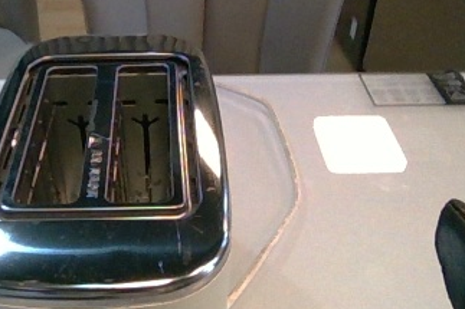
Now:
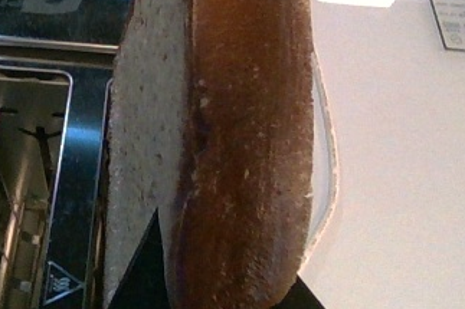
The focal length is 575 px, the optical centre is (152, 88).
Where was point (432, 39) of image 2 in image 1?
[364, 100]
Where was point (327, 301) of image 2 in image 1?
[299, 265]
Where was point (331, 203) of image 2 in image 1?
[296, 204]
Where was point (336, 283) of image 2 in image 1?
[305, 254]
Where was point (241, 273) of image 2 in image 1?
on the gripper
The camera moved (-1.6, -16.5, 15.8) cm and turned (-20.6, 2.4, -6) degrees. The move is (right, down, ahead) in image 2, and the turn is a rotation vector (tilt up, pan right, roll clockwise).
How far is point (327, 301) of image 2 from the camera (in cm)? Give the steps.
Match in image 1: (299, 265)
Lens distortion: small
With the camera's turn undone = (299, 265) rotated by (20.6, -2.4, 6) degrees = (260, 65)
Parallax in y = 65 - 301 = -236 px
Pixels from centre = 65 - 88 = -23 px
Depth = (focal length * move down - pixels from centre * move ahead) / parallax = (575 * (-16.5) - (-23) * 15.8) / (-236) = (-9487.5 - (-363.4)) / (-236) = -9124.1 / (-236) = 38.7 cm
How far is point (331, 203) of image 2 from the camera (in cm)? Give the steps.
Match in image 1: (296, 204)
Lens distortion: small
With the camera's turn undone = (296, 204) rotated by (20.6, -2.4, 6) degrees = (267, 8)
Parallax in y = 8 - 203 = -195 px
Pixels from centre = 8 - 88 = -80 px
Depth = (focal length * move down - pixels from centre * move ahead) / parallax = (575 * (-16.5) - (-80) * 15.8) / (-195) = (-9487.5 - (-1264)) / (-195) = -8223.5 / (-195) = 42.2 cm
